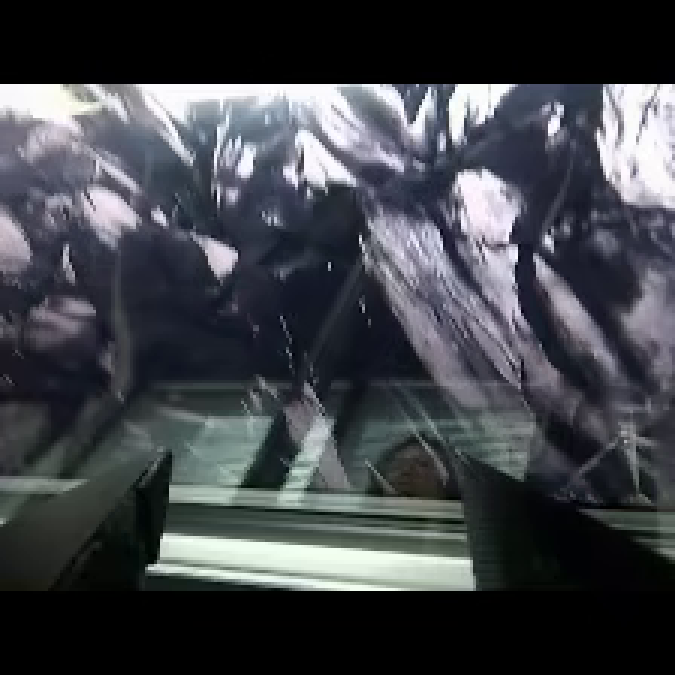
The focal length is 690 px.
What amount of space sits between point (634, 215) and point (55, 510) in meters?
0.243

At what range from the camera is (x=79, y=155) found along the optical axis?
32.7 centimetres

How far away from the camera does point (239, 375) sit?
0.382 metres

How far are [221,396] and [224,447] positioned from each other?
0.039 meters

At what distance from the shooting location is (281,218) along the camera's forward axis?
0.317m

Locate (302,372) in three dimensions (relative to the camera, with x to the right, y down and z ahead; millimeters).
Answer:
(5, -1, 367)

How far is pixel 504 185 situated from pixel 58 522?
8.90 inches

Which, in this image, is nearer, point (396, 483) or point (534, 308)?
point (534, 308)

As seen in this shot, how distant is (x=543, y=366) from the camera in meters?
0.320

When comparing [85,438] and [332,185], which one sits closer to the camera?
[332,185]

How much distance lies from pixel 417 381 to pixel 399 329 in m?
0.031

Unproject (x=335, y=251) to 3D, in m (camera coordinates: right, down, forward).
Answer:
(0.019, -0.057, 0.319)

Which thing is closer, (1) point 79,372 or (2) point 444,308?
(2) point 444,308

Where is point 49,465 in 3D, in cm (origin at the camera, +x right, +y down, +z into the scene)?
(-17.0, 6.3, 48.1)

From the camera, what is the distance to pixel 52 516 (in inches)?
4.66

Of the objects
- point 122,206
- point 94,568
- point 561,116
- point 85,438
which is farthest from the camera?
point 85,438

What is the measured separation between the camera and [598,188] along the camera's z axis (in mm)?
266

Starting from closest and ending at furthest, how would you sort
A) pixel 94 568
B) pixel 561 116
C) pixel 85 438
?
1. pixel 94 568
2. pixel 561 116
3. pixel 85 438

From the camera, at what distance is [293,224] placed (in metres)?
0.317

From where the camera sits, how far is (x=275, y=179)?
30.6 cm

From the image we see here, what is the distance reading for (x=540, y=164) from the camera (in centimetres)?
26.7

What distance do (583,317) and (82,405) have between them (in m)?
0.294

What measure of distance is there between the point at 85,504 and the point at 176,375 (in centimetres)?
27.4
